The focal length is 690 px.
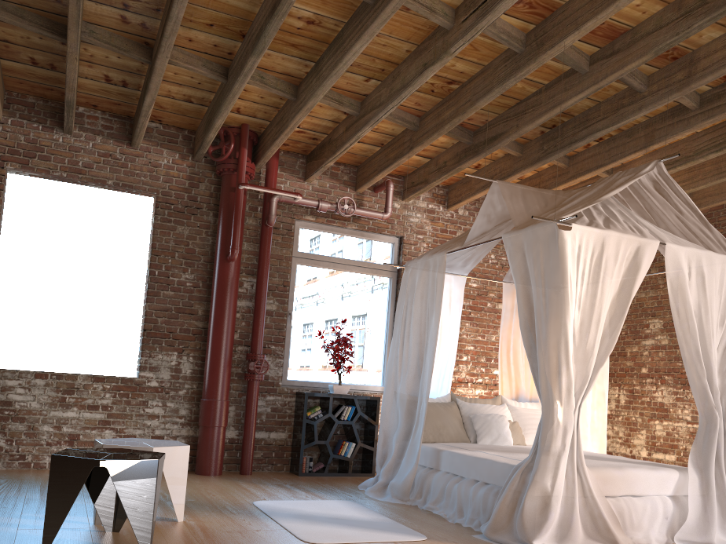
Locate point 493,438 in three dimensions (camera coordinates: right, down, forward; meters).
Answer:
(1.17, 1.49, 6.08)

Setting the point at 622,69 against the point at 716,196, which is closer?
the point at 622,69

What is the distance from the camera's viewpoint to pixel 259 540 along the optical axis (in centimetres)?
398

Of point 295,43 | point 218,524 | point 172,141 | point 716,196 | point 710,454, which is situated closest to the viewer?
point 218,524

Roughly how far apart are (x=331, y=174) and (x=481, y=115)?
77.6 inches

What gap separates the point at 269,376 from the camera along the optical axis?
7171mm

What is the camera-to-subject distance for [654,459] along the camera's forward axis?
7.76 m

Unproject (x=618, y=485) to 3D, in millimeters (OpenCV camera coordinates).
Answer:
(1769, 1469, 4594)

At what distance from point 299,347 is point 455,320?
1.78 m

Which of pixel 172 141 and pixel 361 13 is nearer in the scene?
pixel 361 13

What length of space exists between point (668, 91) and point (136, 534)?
14.7ft

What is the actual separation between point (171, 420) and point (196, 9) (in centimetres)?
372

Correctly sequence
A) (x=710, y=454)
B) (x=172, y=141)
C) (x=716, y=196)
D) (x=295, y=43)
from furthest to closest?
(x=716, y=196) > (x=172, y=141) > (x=295, y=43) > (x=710, y=454)

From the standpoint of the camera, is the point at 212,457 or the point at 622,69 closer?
the point at 622,69

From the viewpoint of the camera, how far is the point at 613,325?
15.0 ft

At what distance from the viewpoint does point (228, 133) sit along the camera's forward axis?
23.0 feet

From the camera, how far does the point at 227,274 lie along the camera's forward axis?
6.82 m

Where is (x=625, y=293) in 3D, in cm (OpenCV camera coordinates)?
(178, 14, 463)

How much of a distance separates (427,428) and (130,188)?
3656 mm

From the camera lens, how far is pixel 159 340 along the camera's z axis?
679 centimetres

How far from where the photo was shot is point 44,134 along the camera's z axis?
6.63 meters

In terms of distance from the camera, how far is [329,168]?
7.73m

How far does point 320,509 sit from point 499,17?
372 centimetres
